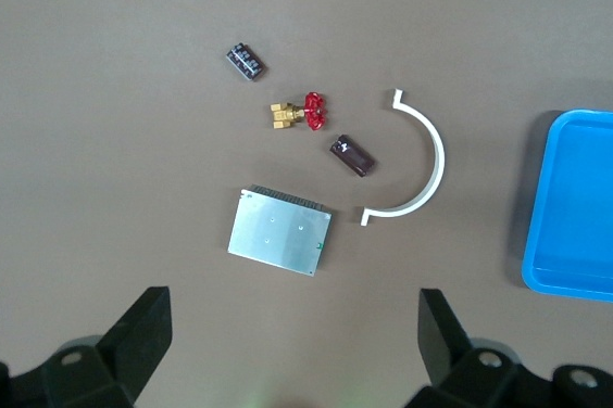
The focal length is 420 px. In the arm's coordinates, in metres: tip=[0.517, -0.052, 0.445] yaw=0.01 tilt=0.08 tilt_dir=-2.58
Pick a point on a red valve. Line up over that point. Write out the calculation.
Red valve: at (315, 112)
Going straight down, the gripper lands at: (334, 155)
Error right in the picture ≈ -0.023 m
Error up in the picture ≈ 0.063 m
Picture right, in the arm's axes = (cos(yaw), sin(yaw)) = (cos(0.01), sin(0.01)) = (1.000, 0.010)
Picture up, in the arm's axes = (-sin(yaw), cos(yaw)) = (-0.010, 1.000)
Move = error right * picture right + error up * picture up = -0.023 * (1.000, 0.010) + 0.063 * (-0.010, 1.000) = (-0.024, 0.063) m
Goal = tip + move = (0.517, -0.052) + (-0.024, 0.063) = (0.493, 0.011) m
Length of the move = sqrt((-0.024)^2 + 0.063^2) = 0.067 m
Lined up already (within 0.02 m)? 0.067 >= 0.02, so no
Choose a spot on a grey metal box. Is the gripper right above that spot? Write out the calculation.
Grey metal box: at (279, 228)
Going straight down, the gripper lands at: (334, 155)
Error right in the picture ≈ -0.078 m
Error up in the picture ≈ -0.099 m
Picture right, in the arm's axes = (cos(yaw), sin(yaw)) = (cos(0.01), sin(0.01)) = (1.000, 0.010)
Picture up, in the arm's axes = (-sin(yaw), cos(yaw)) = (-0.010, 1.000)
Move = error right * picture right + error up * picture up = -0.078 * (1.000, 0.010) + (-0.099) * (-0.010, 1.000) = (-0.077, -0.100) m
Goal = tip + move = (0.517, -0.052) + (-0.077, -0.100) = (0.440, -0.152) m
Length of the move = sqrt((-0.077)^2 + (-0.100)^2) = 0.126 m
Lined up (within 0.02 m)? 0.126 >= 0.02, so no
